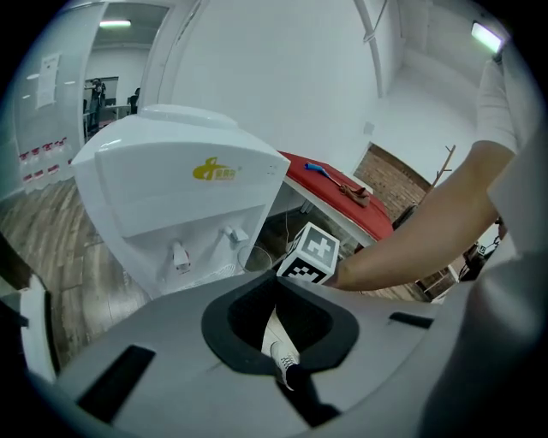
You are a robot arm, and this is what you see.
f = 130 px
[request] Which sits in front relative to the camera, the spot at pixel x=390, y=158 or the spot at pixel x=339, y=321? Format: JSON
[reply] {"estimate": "spot at pixel x=339, y=321"}
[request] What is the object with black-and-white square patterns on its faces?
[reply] A cube with printed markers
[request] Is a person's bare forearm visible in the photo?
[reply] Yes, on the right.
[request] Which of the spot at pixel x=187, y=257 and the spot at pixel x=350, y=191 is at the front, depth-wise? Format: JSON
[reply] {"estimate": "spot at pixel x=187, y=257"}
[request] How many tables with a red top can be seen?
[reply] One
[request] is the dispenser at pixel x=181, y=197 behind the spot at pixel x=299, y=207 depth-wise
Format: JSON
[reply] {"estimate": false}
